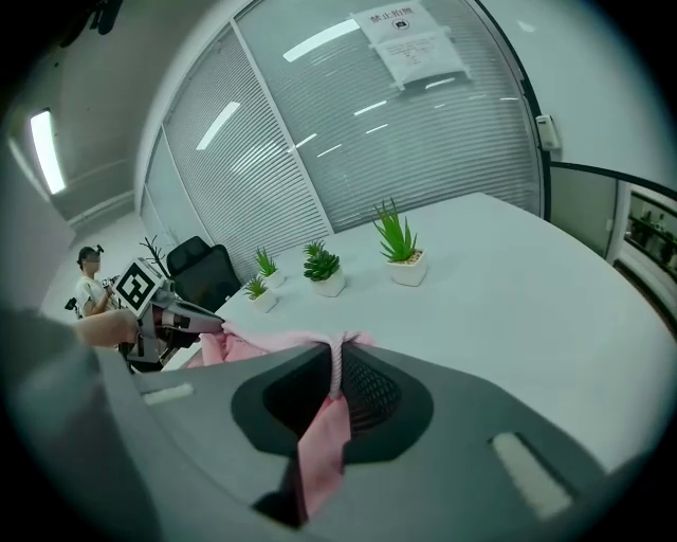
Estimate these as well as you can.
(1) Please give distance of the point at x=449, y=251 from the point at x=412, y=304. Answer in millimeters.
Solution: 148
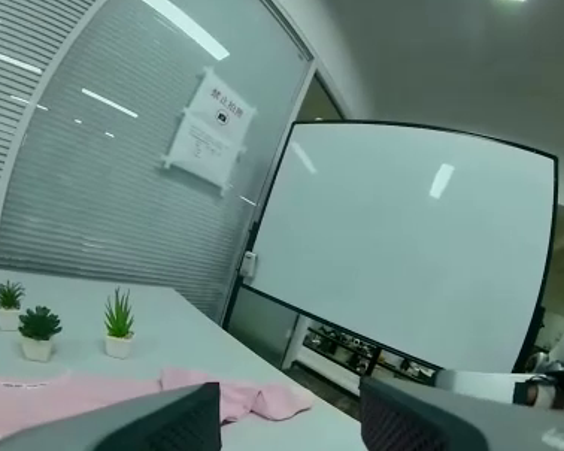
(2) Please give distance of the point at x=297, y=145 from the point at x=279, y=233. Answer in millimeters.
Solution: 457
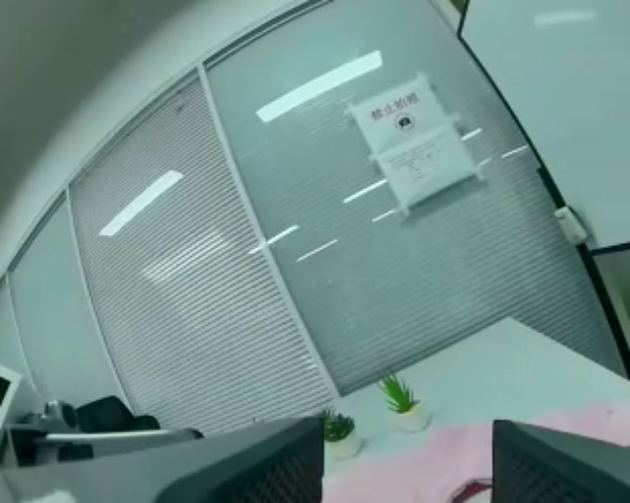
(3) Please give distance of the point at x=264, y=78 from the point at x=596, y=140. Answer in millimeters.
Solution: 1298
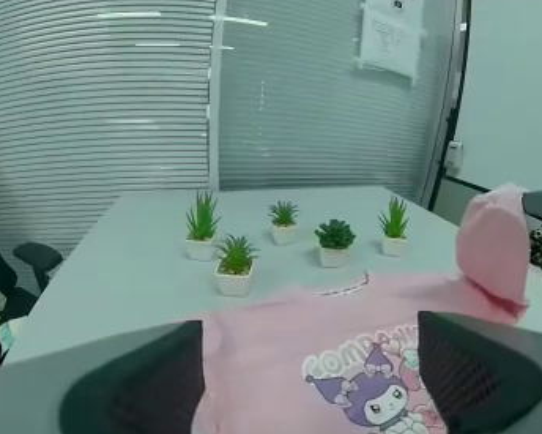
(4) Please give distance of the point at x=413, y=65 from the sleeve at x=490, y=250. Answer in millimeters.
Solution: 982
